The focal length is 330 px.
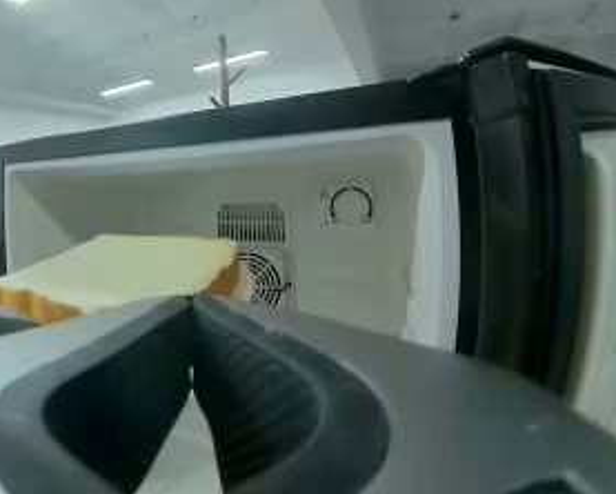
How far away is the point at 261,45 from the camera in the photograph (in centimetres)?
471.8

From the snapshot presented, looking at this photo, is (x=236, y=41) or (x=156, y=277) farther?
(x=236, y=41)

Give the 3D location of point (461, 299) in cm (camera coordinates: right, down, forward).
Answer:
(7.4, 2.7, 17.3)

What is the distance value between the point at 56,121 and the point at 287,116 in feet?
20.154

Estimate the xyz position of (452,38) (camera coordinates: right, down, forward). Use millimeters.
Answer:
(2302, -2783, 4362)

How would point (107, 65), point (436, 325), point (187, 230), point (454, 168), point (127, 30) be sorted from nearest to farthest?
point (454, 168) < point (436, 325) < point (187, 230) < point (127, 30) < point (107, 65)

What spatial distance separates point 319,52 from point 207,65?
5.865 feet

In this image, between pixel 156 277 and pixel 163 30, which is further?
pixel 163 30

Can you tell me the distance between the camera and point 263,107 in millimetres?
170

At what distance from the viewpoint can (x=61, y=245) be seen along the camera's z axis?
310 mm

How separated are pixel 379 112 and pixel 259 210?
256 mm

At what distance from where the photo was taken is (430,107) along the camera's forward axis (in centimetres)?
15.5

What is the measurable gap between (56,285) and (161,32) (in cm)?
504.8

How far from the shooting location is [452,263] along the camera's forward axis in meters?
0.172

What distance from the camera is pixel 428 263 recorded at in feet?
0.639

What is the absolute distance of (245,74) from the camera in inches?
197.32

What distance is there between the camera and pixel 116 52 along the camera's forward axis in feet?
12.900

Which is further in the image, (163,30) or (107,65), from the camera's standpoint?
(107,65)

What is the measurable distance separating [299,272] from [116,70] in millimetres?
5721

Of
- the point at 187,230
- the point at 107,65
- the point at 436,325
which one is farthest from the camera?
the point at 107,65

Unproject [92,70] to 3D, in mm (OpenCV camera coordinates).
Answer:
(-3466, -2789, 4153)

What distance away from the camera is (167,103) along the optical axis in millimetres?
4931

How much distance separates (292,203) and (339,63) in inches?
201.99
